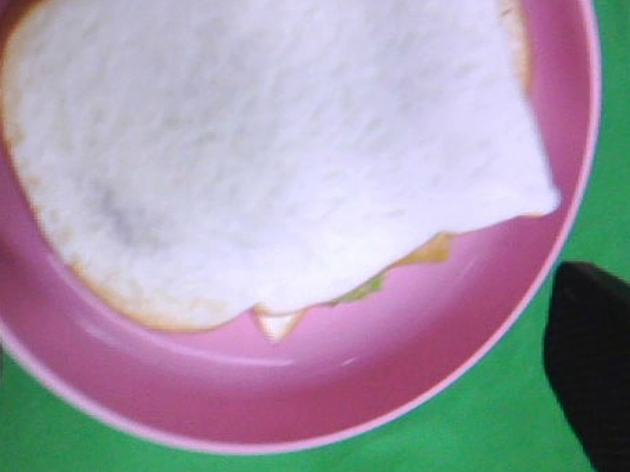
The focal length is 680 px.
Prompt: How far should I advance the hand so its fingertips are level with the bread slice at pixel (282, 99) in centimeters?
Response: 8.5

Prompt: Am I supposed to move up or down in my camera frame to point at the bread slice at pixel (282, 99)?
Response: up

